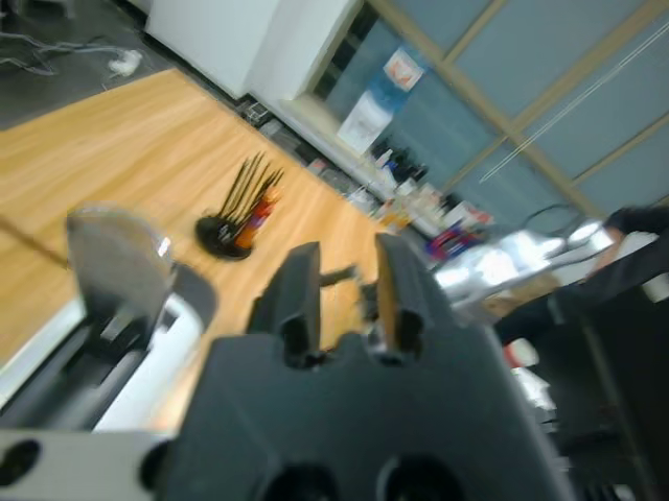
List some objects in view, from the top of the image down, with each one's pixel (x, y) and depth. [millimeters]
1. white cabinet: [223, 40], 1880 mm
2. white power adapter: [124, 66], 1668 mm

